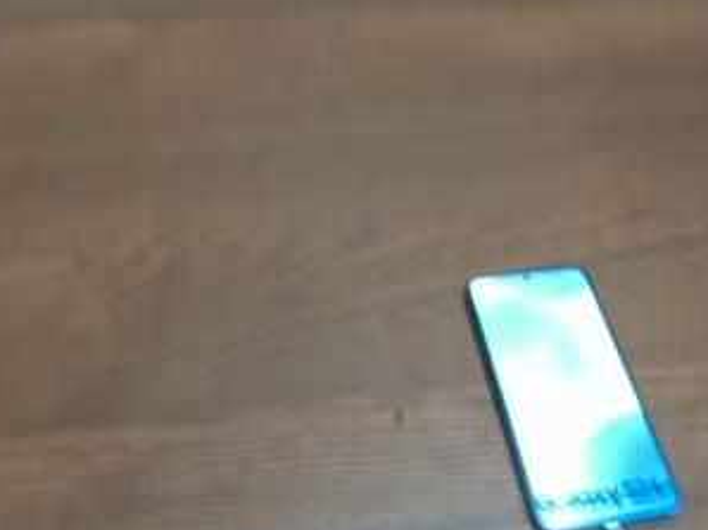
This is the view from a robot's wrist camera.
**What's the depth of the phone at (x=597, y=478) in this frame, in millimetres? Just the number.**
388

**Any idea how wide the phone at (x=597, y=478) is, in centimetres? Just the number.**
8

